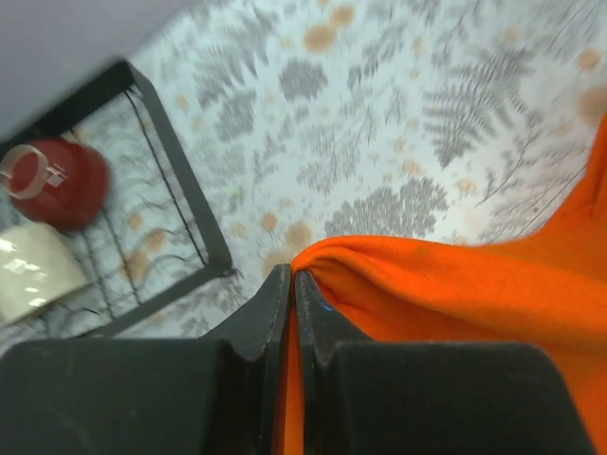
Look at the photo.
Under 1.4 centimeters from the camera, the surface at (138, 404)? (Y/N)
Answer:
N.
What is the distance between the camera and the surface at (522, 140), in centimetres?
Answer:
37.8 centimeters.
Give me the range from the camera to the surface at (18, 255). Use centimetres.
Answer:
37.8 centimeters.
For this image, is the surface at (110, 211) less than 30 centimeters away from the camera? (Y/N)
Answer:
N.
